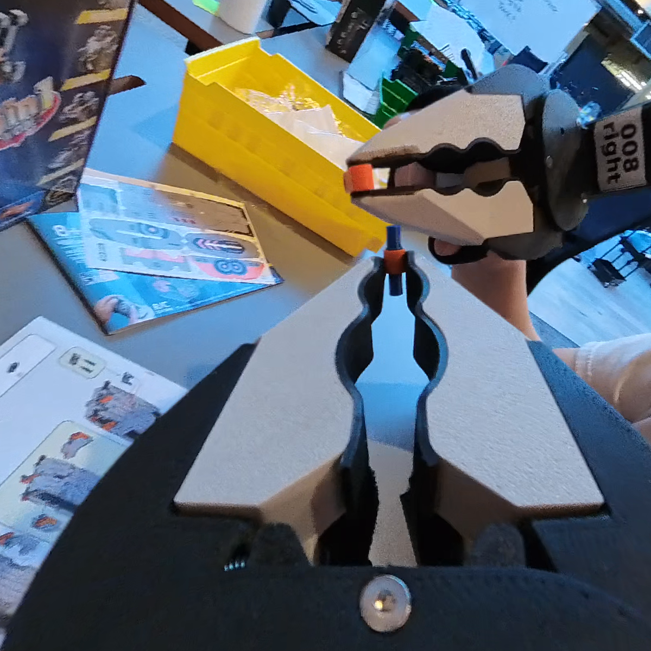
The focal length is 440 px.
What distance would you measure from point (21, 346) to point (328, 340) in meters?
0.309

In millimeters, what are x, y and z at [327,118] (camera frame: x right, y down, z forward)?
(10, -308, 630)

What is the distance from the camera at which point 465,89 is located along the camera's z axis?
0.170 meters

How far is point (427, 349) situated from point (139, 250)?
384 mm

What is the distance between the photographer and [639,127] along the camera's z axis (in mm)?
189

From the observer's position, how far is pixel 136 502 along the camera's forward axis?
7.3 centimetres

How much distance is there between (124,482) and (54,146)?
0.355 metres

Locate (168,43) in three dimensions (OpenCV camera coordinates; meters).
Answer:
(-0.235, -0.447, 0.710)

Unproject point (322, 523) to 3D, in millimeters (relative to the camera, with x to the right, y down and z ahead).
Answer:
(1, 33, 77)

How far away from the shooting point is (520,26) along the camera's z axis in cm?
303.5

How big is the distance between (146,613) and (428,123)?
16.2 cm

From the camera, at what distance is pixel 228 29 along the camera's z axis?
0.820m

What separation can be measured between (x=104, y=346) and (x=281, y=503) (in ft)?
1.088

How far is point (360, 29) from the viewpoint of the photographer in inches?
40.90

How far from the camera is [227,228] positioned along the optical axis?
0.505 m

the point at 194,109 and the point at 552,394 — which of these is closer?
the point at 552,394

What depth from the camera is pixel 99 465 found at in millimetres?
311

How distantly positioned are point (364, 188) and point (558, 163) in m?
0.125

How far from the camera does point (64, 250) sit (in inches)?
15.31
